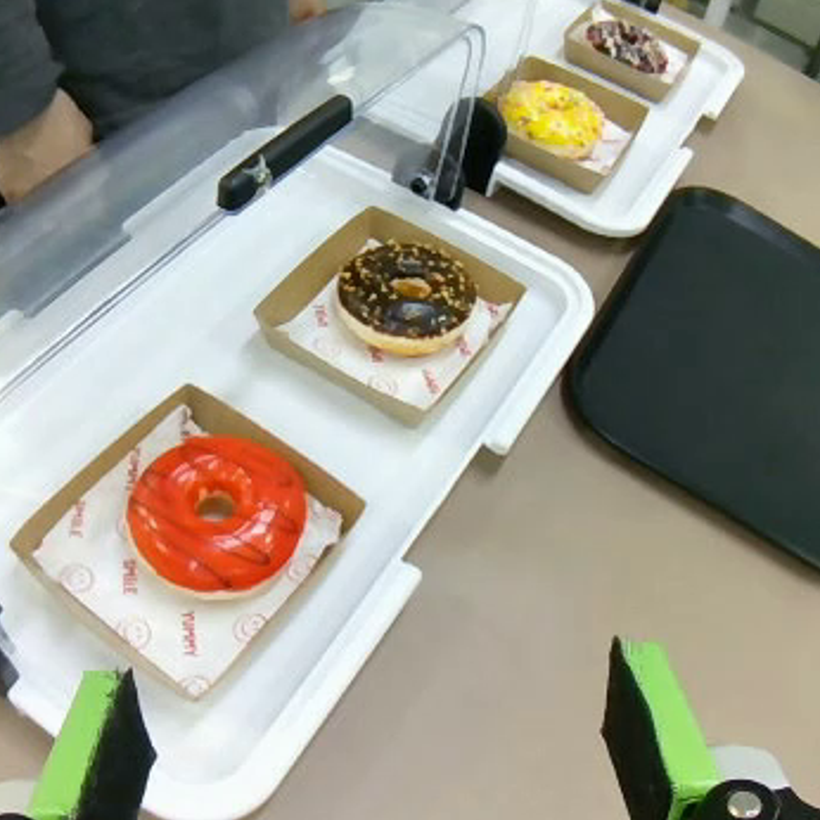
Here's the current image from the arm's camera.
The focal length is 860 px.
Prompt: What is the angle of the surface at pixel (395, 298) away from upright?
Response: approximately 86°

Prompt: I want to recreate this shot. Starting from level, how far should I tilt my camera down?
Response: approximately 51°

